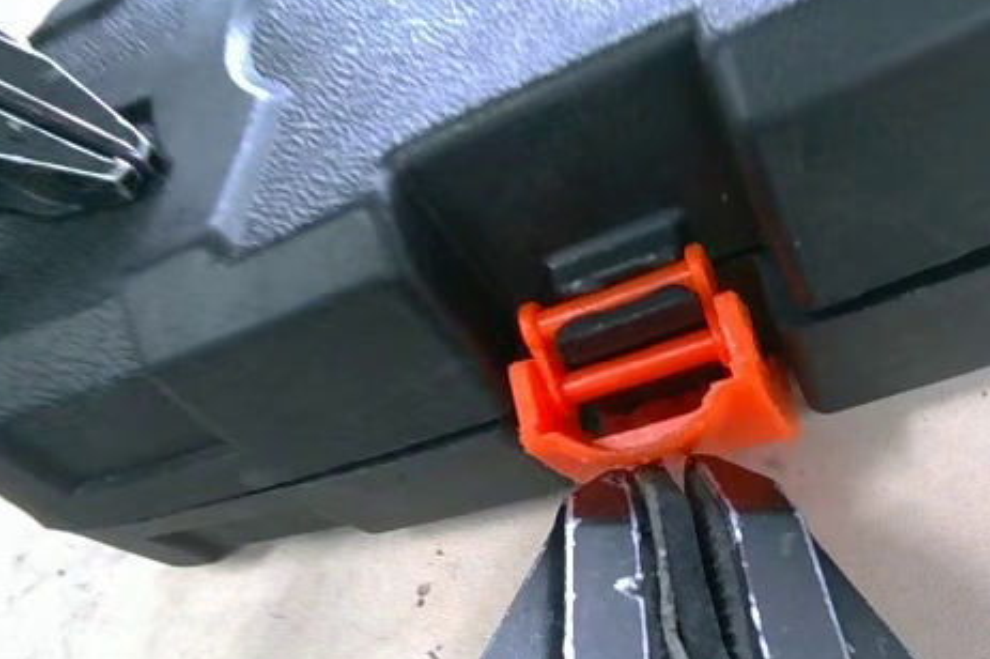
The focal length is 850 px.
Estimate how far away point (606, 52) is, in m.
0.083
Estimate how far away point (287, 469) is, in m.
0.122
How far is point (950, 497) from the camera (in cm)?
10.2
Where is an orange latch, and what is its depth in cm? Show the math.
Location: (740, 405)
Edge pixels: (513, 392), (755, 338)
Apparent size = sqrt((755 - 513)^2 + (392 - 338)^2) = 248 px
True size ≈ 2.8 cm
Depth = focal length * true size / apparent size = 850 * 2.8 / 248 = 9.6 cm
